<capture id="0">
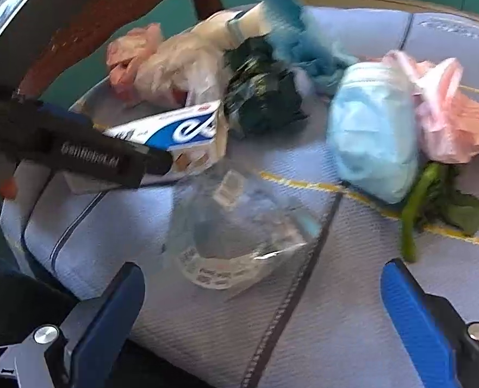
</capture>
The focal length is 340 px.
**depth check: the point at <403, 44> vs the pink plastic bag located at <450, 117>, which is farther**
That would be the point at <403, 44>.

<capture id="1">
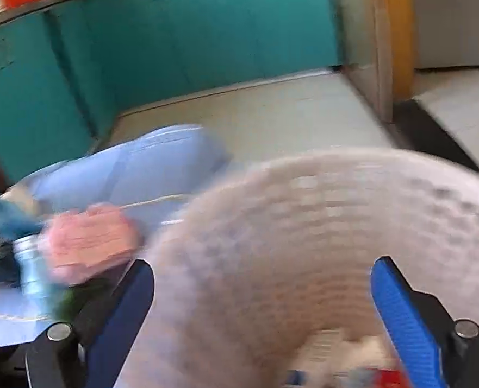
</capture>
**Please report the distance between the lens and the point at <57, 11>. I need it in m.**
I'd say 1.152 m.

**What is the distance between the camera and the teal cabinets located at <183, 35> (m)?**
About 1.518 m from the camera.

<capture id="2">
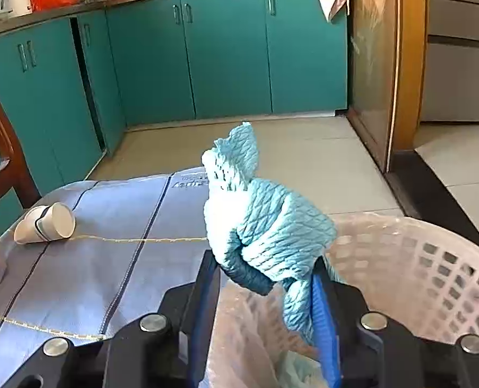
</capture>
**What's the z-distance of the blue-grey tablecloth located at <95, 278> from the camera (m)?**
0.368 m.

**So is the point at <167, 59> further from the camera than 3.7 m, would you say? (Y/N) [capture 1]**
N

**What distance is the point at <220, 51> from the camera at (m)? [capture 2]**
About 1.579 m.

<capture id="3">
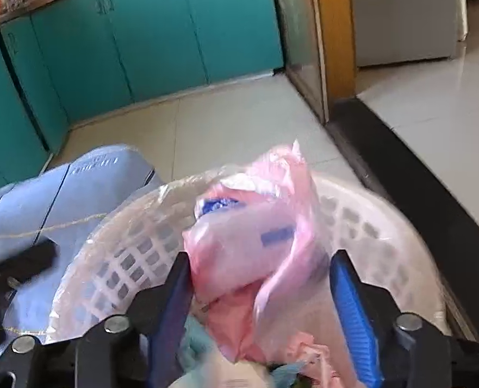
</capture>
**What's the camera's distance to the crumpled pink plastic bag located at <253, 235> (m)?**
Close to 0.112 m.

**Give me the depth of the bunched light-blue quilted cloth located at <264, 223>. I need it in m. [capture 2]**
0.110 m.

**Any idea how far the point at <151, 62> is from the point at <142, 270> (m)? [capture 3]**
Estimated: 1.531 m.

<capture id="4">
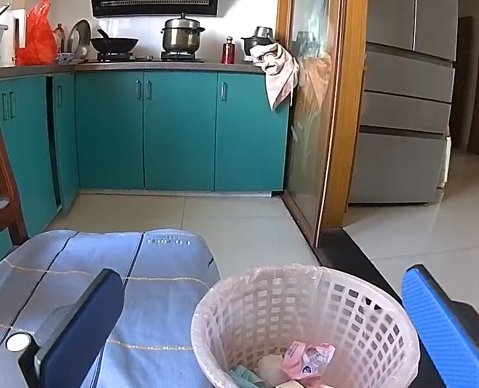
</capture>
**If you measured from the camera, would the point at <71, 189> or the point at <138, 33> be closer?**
The point at <71, 189>, I think.

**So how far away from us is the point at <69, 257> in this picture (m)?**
The point at <69, 257> sits about 0.569 m away.

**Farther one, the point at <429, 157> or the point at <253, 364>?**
Farther: the point at <429, 157>

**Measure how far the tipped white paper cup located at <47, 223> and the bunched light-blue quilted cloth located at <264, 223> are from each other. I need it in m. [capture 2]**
About 0.409 m.

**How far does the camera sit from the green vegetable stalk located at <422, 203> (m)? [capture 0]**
0.154 m.

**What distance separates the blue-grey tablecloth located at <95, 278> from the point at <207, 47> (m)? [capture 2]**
Roughly 1.462 m.

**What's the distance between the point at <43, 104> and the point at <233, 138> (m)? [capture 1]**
It's about 0.783 m.

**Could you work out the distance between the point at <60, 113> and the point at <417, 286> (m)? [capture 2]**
My estimate is 1.299 m.

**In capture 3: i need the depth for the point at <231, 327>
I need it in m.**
I'd estimate 0.115 m.

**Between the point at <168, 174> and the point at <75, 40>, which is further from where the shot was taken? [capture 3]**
The point at <75, 40> is the farther one.

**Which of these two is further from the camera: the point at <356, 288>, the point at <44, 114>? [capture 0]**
It's the point at <356, 288>.

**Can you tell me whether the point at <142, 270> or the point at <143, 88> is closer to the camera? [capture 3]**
the point at <142, 270>

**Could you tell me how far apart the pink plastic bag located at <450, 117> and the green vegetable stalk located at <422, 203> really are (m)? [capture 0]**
approx 0.047 m

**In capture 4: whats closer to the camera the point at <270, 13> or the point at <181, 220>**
The point at <181, 220> is the nearer one.

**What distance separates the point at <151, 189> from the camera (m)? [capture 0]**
I'd say 0.229 m.

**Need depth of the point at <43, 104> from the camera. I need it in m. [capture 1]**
Somewhere near 1.105 m.

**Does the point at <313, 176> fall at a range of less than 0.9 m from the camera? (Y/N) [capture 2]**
N

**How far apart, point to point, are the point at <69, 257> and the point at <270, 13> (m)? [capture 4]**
2.131 m

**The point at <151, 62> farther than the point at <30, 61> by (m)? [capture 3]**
The point at <151, 62> is 0.282 m farther back.

